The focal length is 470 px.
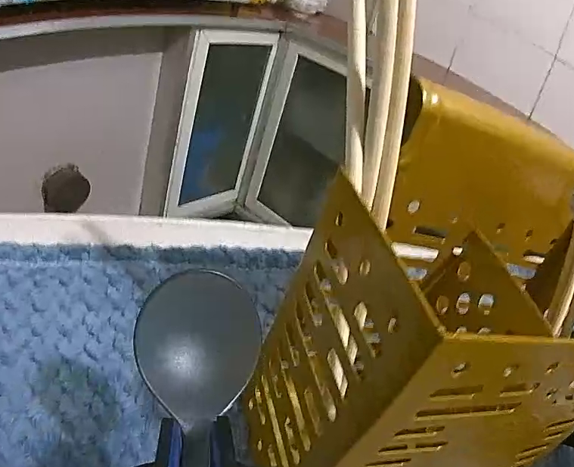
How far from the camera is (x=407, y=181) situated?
0.16 meters

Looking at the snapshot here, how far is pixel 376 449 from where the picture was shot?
129mm

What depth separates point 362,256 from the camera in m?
0.13

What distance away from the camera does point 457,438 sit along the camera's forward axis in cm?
14.0

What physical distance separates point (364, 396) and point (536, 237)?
0.14 m

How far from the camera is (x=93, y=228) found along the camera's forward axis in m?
0.28

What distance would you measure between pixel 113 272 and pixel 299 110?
3.615 ft

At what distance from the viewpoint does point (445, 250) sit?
19.1 cm

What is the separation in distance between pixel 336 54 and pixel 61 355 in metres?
1.09

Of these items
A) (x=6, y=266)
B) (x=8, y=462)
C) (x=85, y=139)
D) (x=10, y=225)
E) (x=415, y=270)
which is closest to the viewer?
(x=8, y=462)

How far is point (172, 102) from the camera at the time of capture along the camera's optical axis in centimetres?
109.9

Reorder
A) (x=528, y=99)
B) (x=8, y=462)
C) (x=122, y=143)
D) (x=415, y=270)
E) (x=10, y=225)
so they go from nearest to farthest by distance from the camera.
(x=8, y=462) < (x=415, y=270) < (x=10, y=225) < (x=122, y=143) < (x=528, y=99)

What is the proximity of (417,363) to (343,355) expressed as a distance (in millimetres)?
35

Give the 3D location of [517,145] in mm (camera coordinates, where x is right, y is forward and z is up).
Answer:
(92, 167, 37)

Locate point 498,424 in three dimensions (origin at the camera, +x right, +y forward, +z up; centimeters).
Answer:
(7.8, 14.3, -6.2)

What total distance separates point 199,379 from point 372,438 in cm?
5.2

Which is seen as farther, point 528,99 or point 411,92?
point 528,99

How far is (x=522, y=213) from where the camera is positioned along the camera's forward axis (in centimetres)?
19.0

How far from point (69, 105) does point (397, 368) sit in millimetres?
983

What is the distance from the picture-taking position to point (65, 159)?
0.98 metres

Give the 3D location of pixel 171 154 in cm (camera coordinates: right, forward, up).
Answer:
(-29.0, 117.4, 21.0)

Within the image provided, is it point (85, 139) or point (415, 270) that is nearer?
point (415, 270)
